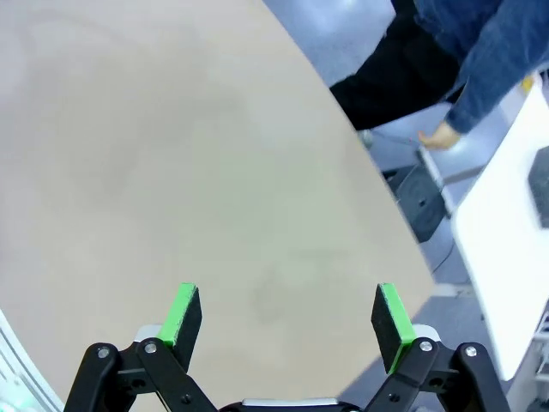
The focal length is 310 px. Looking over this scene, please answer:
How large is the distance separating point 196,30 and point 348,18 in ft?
6.144

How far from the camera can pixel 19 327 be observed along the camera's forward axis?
277 millimetres

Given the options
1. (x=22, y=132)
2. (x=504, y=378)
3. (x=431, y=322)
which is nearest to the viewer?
(x=22, y=132)

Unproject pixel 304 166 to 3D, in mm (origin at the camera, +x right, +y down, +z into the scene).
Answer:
(44, -70, 461)

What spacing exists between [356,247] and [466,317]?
6.335 feet

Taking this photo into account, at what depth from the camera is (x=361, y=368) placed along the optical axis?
0.445 m

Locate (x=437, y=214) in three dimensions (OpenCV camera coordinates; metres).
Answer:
(0.701, 0.001, 1.223)

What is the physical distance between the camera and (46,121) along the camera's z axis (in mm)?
329

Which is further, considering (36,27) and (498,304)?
(498,304)

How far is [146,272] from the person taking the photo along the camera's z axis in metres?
0.356

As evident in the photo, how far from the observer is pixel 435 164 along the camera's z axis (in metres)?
1.858

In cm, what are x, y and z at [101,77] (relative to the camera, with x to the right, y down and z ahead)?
(-24.8, -19.4, 36.5)

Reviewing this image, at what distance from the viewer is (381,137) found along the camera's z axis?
5.673 feet

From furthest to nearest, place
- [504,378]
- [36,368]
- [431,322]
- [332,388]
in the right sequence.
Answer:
1. [431,322]
2. [504,378]
3. [332,388]
4. [36,368]

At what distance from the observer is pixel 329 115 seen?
1.624 ft

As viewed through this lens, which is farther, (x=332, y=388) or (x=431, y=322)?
(x=431, y=322)

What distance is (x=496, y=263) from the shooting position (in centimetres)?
64.9

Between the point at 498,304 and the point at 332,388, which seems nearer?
the point at 332,388

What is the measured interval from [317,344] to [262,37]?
1.641ft

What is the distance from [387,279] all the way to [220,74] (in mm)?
421

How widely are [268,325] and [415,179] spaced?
103.4 centimetres

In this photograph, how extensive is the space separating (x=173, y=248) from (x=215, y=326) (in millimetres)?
113

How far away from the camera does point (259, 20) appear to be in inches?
18.77
